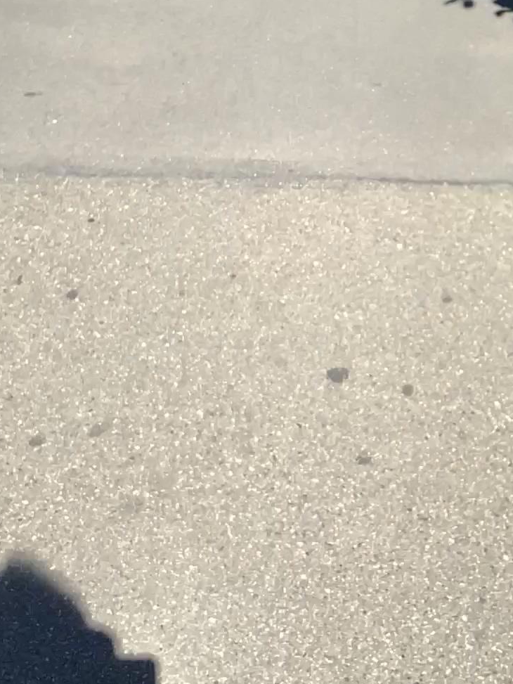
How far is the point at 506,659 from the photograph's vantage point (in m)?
1.51

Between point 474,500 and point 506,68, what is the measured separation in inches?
65.2

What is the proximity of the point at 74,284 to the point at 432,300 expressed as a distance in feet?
2.25

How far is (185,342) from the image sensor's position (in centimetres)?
203

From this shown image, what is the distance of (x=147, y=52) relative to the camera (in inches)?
120

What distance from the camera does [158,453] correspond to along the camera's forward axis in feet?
5.93

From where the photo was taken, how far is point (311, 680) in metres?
1.48

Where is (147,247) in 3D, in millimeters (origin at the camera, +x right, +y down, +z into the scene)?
(-220, -191, 2283)

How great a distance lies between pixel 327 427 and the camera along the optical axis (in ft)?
6.11

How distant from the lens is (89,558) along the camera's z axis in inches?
64.5

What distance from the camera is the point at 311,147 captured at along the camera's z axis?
2.61 m

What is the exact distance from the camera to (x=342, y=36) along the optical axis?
10.4 feet

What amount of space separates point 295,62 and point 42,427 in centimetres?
153

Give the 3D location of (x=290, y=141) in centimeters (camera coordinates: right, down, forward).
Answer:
(8, -47, 263)

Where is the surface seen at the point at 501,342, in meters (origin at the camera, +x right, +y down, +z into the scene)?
(0.45, 0.00, 2.05)
